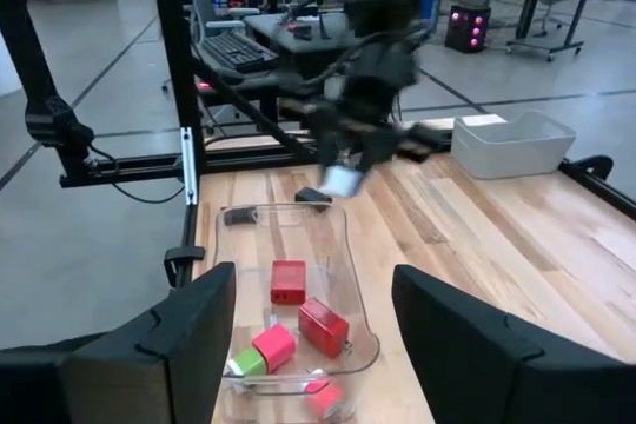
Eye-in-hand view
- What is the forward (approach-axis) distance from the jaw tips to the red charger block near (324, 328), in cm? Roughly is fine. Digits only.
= 26
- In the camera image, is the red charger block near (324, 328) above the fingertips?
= no
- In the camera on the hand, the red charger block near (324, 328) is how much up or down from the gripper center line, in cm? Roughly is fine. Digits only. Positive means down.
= 21
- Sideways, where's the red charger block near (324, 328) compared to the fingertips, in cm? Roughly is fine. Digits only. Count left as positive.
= -4
